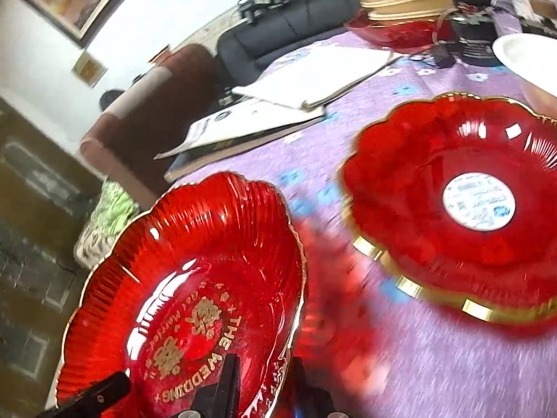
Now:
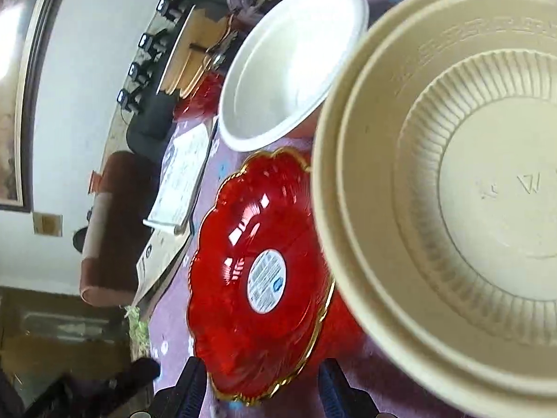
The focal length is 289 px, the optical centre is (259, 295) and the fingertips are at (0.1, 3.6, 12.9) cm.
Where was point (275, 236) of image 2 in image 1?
[506, 171]
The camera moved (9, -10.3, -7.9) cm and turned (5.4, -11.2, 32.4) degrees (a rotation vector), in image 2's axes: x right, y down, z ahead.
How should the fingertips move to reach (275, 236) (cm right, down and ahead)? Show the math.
In image 1: (506, 171)
Lens distortion: too large to triangulate
Depth ≈ 17.9 cm
Right of the camera = (x - centre x) * depth / focal length = (275 - 259) * 17.9 / 289 = 1.0 cm
Down from the camera = (y - centre y) * depth / focal length = (236 - 295) * 17.9 / 289 = -3.7 cm
From the fingertips = (right, down, depth) - fingertips = (1.0, -3.7, 17.9) - (0.1, 3.6, 12.9) = (0.9, -7.3, 5.0) cm
Is that point where the fingertips would close? no
